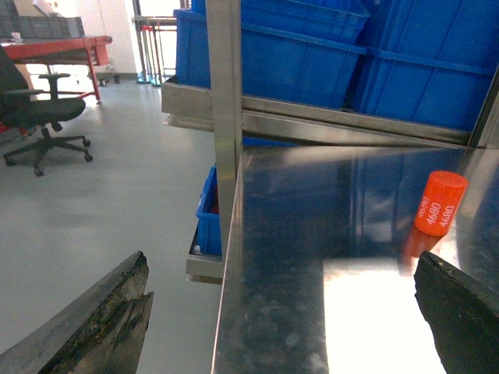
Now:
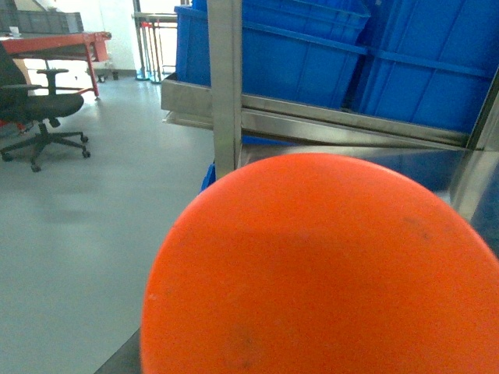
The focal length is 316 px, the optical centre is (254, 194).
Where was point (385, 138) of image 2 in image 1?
[386, 137]
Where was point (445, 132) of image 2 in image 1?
[446, 131]
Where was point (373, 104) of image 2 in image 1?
[374, 103]
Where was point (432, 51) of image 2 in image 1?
[432, 49]
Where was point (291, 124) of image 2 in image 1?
[292, 125]
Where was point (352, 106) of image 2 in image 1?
[353, 106]
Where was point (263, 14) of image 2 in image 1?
[262, 16]
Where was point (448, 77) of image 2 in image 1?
[449, 76]
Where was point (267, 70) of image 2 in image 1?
[266, 71]
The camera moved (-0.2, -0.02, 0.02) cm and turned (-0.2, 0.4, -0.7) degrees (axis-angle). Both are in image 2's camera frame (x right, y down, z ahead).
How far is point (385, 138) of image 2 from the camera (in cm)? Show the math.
Match in image 1: (386, 137)
Lens distortion: small
With the camera's turn undone = (386, 137) rotated by (0.2, -0.4, 0.7) degrees = (384, 138)
Disparity in x = 384 − 385 = -1 px, too small to triangulate
Estimated depth ≈ 76.0 cm
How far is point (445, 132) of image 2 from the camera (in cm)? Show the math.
Match in image 1: (446, 131)
Lens distortion: small
With the camera's turn undone = (446, 131) rotated by (0.2, -0.4, 0.7) degrees = (444, 132)
Disparity in x = 444 − 445 = -1 px, too small to triangulate
Estimated depth ≈ 78.5 cm
